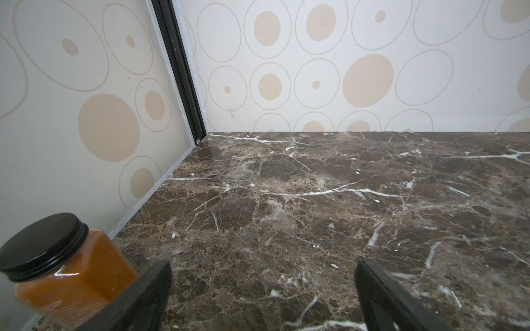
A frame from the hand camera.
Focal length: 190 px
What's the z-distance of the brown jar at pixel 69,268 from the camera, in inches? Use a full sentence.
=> Looking through the camera, the brown jar at pixel 69,268 is about 5.1 in away.
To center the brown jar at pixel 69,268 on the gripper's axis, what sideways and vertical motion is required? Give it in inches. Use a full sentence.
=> Aligning the claw with the brown jar at pixel 69,268 in gripper coordinates takes 5.3 in left and 1.2 in down.
